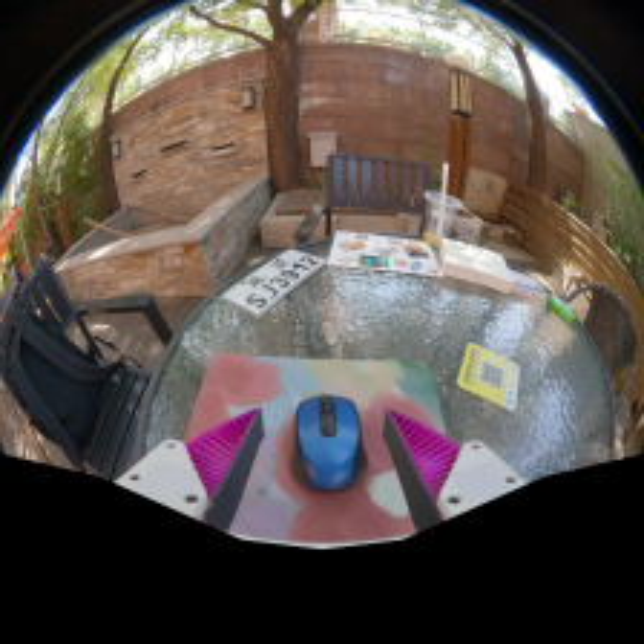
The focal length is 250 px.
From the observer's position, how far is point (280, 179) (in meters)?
2.582

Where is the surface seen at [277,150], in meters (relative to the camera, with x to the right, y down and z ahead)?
(-0.508, -1.929, 2.341)

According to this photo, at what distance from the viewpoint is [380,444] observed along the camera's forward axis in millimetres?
210

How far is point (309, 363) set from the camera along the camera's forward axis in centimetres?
28.2

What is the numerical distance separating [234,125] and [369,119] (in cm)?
162.5

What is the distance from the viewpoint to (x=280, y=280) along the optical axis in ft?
1.324

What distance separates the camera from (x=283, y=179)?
2.568m

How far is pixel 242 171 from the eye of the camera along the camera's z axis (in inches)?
100.80

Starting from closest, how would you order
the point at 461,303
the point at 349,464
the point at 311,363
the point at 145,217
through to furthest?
the point at 349,464
the point at 311,363
the point at 461,303
the point at 145,217

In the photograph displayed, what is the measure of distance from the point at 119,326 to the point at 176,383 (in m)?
1.668

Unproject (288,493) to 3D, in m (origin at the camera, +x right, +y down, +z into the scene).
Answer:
(-0.028, 0.146, 0.175)

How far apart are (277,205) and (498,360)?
7.666 ft

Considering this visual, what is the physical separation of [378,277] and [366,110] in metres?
3.084

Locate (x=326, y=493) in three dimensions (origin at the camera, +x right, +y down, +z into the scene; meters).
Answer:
(0.003, 0.145, 0.176)

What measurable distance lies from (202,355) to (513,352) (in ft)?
1.396

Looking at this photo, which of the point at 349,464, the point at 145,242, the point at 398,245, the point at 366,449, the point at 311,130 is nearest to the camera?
the point at 349,464

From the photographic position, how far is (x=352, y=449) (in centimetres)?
17.4

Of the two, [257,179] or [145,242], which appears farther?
[257,179]

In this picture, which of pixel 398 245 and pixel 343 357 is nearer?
pixel 343 357

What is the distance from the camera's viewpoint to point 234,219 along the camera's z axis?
1.767 meters

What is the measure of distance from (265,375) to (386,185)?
3.473 feet

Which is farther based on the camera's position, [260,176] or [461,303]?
[260,176]

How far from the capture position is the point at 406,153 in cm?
255.6
